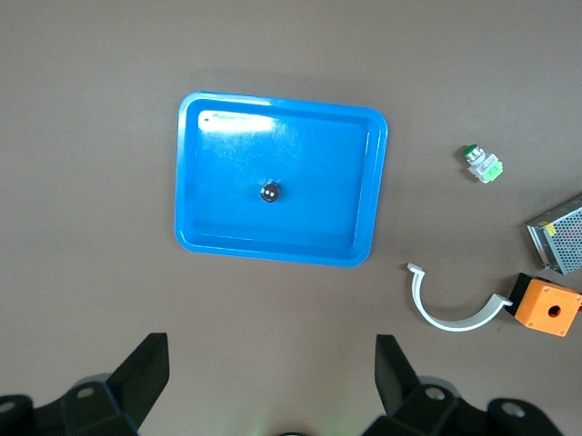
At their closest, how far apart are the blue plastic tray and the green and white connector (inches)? Approximately 5.2 inches
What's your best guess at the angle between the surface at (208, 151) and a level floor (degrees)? Approximately 0°
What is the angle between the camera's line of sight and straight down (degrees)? Approximately 11°
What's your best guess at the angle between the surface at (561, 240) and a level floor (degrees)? Approximately 3°
